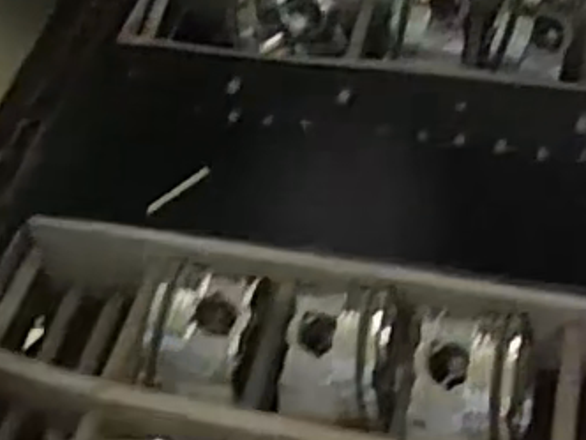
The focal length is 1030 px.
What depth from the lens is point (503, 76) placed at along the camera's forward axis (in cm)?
69.8

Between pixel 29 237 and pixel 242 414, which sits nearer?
pixel 242 414

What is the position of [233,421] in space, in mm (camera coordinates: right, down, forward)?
(-30, 102, 524)

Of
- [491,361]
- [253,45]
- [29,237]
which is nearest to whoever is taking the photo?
[491,361]

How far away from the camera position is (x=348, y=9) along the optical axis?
768 mm

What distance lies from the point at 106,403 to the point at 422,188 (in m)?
0.312

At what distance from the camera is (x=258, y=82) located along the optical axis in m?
0.759

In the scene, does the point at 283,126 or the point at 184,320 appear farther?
the point at 283,126

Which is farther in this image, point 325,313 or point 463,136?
point 463,136

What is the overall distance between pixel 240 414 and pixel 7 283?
182 mm

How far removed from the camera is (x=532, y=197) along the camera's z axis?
744mm

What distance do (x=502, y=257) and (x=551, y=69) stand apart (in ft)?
0.472

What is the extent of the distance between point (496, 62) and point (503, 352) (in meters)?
0.253

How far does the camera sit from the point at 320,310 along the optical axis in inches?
21.48

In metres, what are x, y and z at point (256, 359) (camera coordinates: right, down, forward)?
(-0.020, 0.077, 0.571)

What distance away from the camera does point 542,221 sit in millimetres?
747

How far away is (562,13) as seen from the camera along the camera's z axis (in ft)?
2.273

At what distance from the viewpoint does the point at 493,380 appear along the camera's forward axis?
0.504 metres

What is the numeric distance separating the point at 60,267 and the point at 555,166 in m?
0.347

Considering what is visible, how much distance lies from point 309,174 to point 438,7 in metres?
0.150

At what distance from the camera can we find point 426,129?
0.748 metres

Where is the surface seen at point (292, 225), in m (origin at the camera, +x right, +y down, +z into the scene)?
(-0.001, 0.004, 0.785)

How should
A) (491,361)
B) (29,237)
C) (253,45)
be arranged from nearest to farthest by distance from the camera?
(491,361)
(29,237)
(253,45)
